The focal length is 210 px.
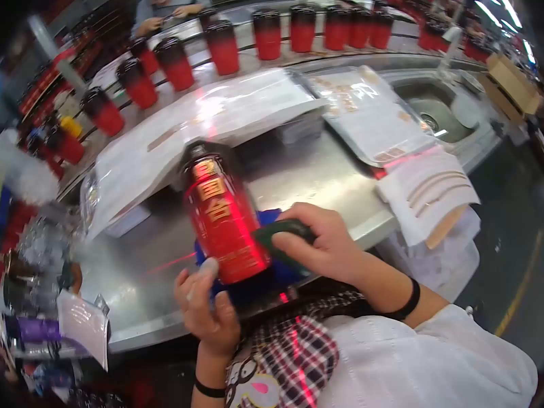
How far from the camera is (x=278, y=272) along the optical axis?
0.937 feet

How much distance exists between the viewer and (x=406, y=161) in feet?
1.19

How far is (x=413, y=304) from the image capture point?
225 mm

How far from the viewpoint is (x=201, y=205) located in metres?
0.24

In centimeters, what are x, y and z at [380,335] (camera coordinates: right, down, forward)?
(12.5, 15.1, 18.2)

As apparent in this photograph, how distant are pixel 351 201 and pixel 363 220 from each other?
41mm

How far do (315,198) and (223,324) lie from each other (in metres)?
0.26

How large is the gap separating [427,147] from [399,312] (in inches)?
14.58

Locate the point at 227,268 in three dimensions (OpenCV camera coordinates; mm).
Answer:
(-54, 77, 237)

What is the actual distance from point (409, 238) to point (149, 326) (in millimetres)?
513

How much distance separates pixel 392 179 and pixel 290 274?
260mm

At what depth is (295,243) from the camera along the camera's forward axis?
21.8 cm

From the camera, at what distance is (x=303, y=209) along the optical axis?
0.22 metres

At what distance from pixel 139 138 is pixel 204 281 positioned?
1.287 ft

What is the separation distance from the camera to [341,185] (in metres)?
0.38

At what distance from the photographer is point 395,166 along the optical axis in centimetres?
35.9

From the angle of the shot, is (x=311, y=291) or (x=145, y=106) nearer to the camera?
(x=311, y=291)

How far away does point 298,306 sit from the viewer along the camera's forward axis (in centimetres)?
36.5

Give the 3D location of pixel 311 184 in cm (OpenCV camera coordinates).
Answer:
(7.2, -3.6, 38.2)
